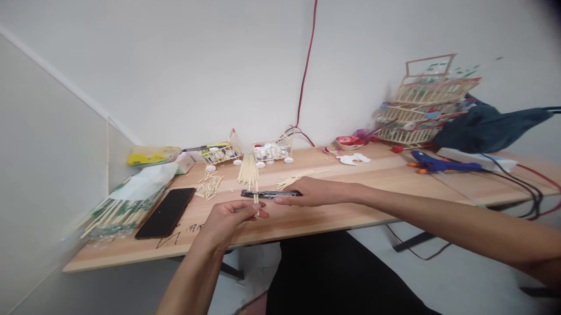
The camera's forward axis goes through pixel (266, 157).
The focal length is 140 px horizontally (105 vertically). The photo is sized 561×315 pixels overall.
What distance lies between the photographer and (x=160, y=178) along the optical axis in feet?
1.426

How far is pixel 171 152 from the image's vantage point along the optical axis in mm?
476

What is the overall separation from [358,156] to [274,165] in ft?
0.967

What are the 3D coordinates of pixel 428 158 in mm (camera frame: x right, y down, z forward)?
(460, 4, 394)

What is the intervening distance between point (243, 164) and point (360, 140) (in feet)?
1.505

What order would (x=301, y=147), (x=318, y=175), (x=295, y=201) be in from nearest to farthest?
1. (x=295, y=201)
2. (x=318, y=175)
3. (x=301, y=147)

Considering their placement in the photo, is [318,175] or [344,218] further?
[318,175]

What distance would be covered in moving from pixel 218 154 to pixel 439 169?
63.6cm

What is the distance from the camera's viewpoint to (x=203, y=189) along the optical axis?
1.386 ft

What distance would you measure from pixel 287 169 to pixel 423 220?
319 mm

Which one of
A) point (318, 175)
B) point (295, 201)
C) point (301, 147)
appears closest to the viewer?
point (295, 201)

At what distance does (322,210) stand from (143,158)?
56.9cm

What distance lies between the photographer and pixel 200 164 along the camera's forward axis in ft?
1.858

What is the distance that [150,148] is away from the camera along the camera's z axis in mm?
491

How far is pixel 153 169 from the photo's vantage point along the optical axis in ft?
1.496

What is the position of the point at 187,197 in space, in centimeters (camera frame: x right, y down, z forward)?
(-22.4, 14.9, 39.5)

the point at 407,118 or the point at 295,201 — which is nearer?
the point at 295,201

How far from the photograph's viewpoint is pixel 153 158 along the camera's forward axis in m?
0.452

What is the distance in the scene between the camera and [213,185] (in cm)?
43.2

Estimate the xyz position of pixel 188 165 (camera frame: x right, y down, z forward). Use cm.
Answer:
(-29.3, 4.3, 52.7)

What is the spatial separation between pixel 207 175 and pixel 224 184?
0.097 m

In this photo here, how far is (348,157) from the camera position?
0.482 meters
